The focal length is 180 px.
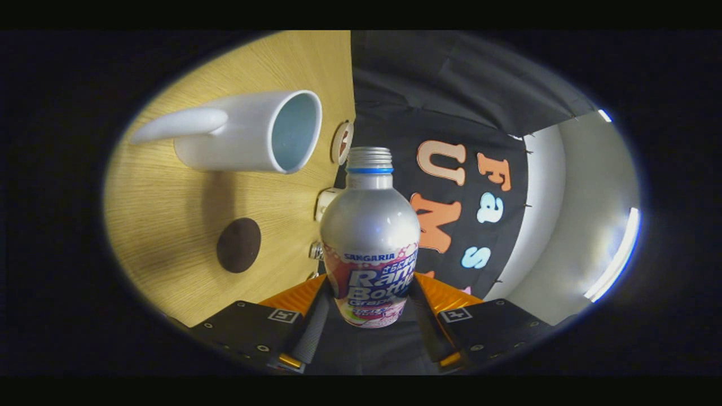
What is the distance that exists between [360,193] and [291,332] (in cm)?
9.1

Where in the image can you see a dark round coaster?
(238, 245)

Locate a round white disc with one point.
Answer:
[342, 142]

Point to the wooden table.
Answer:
(168,225)

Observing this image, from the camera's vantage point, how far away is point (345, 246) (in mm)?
96

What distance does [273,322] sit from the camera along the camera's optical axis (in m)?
0.060

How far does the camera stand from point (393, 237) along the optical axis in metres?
0.095

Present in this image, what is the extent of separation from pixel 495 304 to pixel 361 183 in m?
0.114

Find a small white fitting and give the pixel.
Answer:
(326, 201)

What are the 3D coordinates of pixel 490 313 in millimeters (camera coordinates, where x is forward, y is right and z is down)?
(59, 64, 64)

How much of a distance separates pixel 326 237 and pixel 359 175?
0.045 metres

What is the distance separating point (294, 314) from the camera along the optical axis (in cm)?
7.0

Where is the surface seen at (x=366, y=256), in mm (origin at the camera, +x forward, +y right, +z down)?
(94, 0, 31)

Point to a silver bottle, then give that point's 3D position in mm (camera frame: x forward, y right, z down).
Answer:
(369,225), at (93, 1, 12)

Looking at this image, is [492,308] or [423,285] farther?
[423,285]

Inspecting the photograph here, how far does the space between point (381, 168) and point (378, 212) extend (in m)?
0.028

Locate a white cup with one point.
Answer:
[254, 132]

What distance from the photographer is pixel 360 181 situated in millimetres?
101

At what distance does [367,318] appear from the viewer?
0.117 metres

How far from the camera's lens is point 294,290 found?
10.7 cm

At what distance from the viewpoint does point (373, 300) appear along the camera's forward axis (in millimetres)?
108

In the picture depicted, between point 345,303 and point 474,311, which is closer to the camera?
point 474,311
